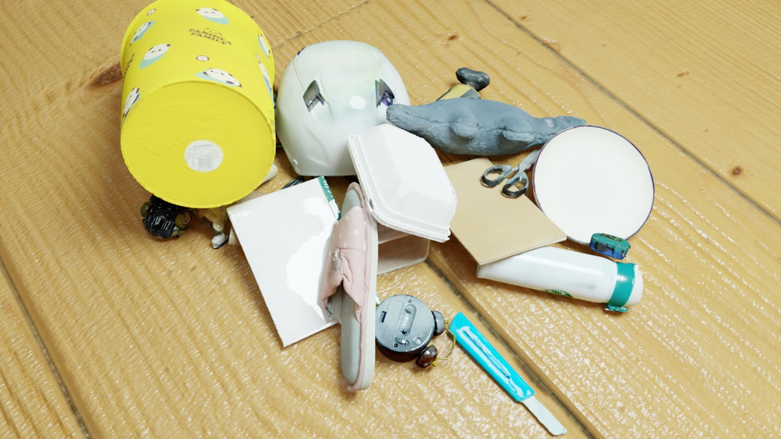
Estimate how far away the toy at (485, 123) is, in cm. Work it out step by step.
Edge pixels: (386, 112), (585, 123)
True size across the view ≈ 31.5 cm
Size in pixels = √((585 - 386)² + (123 - 112)²) = 199 px
Focal length ≈ 560 px
Distance from the camera = focal length × true size / size in pixels = 560 × 31.5 / 199 = 88.6 cm
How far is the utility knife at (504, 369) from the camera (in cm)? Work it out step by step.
Edge pixels: (452, 319), (558, 435)
True size across the view ≈ 20.8 cm
Size in pixels = √((558 - 452)² + (435 - 319)²) = 157 px
Distance from the camera = focal length × true size / size in pixels = 560 × 20.8 / 157 = 74.2 cm
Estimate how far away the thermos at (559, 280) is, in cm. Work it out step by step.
Edge pixels: (479, 266), (640, 301)
True size across the view ≈ 23.3 cm
Size in pixels = √((640 - 479)² + (301 - 266)²) = 165 px
Distance from the camera = focal length × true size / size in pixels = 560 × 23.3 / 165 = 79.1 cm
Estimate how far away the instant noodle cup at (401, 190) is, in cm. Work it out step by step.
Edge pixels: (386, 123), (431, 240)
True size across the view ≈ 17.1 cm
Size in pixels = √((431 - 386)² + (240 - 123)²) = 125 px
Distance from the camera = focal length × true size / size in pixels = 560 × 17.1 / 125 = 76.6 cm
